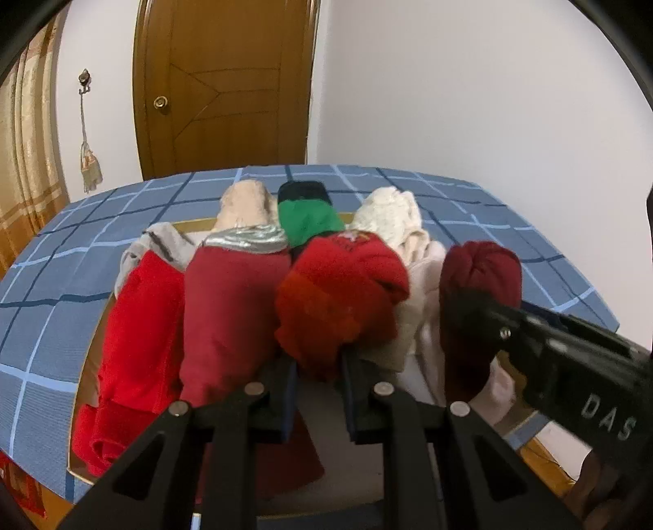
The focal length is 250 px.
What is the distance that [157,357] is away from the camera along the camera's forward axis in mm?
108

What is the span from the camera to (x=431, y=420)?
0.06 metres

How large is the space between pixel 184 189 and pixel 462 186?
2.064 feet

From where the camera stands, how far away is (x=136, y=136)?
0.78 m

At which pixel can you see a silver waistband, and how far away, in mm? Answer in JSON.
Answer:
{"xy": [247, 238], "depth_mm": 138}

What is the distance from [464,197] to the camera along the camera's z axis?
1.552ft

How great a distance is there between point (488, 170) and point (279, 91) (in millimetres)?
1066

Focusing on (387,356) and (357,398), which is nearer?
(357,398)

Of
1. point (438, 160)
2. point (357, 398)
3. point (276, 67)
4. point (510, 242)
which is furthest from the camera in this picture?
point (276, 67)

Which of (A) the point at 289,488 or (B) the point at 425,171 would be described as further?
(B) the point at 425,171

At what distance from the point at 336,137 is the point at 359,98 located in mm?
272

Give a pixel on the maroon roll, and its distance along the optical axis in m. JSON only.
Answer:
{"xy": [480, 277], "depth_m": 0.122}

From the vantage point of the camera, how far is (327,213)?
7.69 inches

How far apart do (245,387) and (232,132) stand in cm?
132.8

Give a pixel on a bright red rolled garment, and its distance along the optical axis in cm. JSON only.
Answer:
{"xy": [341, 298], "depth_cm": 10.5}

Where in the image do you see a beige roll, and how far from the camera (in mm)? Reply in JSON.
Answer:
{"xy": [245, 204], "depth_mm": 185}

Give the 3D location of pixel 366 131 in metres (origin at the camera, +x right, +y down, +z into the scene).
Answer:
(0.199, -0.638, 0.956)

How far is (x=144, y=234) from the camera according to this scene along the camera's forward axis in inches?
6.92

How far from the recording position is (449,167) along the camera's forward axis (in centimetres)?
69.0

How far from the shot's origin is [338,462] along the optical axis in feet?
0.36

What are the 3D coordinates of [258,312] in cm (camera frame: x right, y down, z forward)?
(-2.9, 1.6, 11.4)
